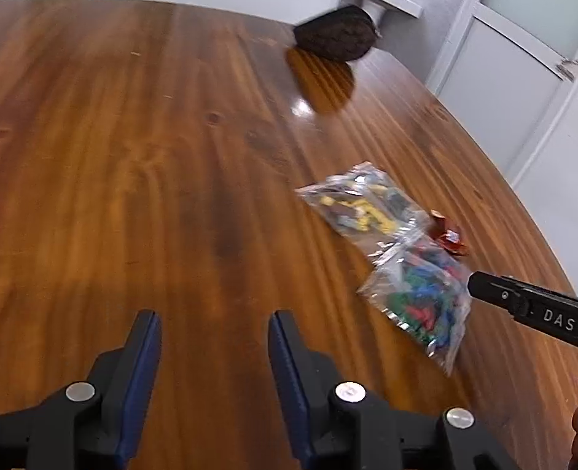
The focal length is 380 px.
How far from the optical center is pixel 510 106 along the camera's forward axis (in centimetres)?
155.3

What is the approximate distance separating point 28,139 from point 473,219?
457 millimetres

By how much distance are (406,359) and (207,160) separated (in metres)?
0.220

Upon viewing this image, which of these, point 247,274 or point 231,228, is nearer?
point 247,274

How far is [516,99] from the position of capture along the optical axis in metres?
1.516

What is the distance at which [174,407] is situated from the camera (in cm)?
17.1

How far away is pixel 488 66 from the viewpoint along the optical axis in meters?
1.644

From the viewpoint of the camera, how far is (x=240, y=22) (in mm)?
606

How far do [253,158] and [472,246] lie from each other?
240 mm

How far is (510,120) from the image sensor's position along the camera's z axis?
157.0 centimetres

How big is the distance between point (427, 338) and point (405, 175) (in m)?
0.208

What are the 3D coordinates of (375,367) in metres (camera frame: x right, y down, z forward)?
(0.058, 0.084, 0.229)

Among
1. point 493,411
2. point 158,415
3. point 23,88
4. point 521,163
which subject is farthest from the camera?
point 521,163

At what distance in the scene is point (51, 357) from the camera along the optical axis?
160mm

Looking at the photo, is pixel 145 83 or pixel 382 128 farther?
pixel 382 128

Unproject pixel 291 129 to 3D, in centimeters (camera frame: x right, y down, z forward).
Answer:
(0.5, -10.9, 38.5)

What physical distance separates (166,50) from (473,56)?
6.175ft

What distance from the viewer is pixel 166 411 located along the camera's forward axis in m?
0.167

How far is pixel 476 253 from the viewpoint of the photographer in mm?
357

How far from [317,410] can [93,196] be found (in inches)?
8.88

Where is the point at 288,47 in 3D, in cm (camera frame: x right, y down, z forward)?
(0.9, -30.8, 57.4)

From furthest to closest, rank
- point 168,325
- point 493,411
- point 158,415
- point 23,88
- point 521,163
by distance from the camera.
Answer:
point 521,163 > point 23,88 > point 493,411 > point 168,325 > point 158,415

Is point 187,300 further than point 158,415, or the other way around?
point 187,300
